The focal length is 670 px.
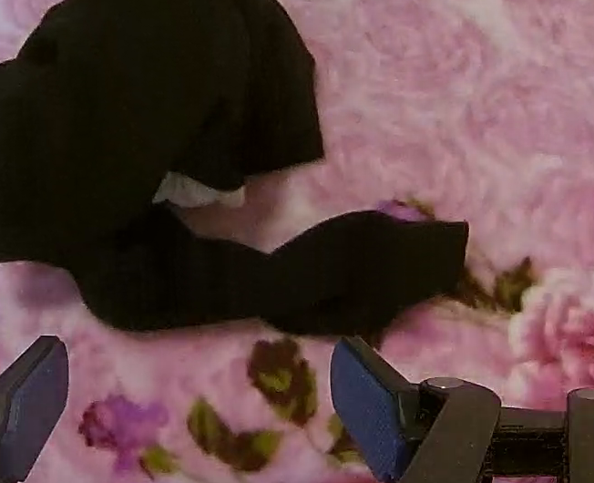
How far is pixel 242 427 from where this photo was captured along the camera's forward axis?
1.404 ft

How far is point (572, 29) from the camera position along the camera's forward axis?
0.540 m

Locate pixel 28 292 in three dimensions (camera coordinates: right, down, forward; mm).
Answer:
(-206, 43, 492)

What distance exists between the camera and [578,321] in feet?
1.397

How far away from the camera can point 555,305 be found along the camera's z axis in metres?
0.435

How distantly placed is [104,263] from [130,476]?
0.480 ft

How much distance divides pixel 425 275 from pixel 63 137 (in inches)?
10.17

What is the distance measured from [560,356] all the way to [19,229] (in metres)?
0.368

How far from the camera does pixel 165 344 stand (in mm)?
459

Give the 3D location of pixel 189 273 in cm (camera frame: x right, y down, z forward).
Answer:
(-7.4, 2.2, 45.7)

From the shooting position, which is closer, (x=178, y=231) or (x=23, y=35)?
(x=178, y=231)

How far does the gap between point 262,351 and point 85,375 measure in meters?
0.128

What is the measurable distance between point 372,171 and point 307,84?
3.59 inches

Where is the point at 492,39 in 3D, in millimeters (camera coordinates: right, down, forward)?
(172, -168, 544)

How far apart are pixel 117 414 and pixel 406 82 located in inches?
13.37

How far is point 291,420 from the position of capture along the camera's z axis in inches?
16.85

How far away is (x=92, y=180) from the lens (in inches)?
16.45

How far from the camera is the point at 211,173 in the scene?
441mm

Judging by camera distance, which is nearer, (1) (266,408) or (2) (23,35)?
(1) (266,408)

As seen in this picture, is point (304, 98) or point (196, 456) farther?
point (304, 98)

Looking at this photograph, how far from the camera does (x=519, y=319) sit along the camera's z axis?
43.4cm
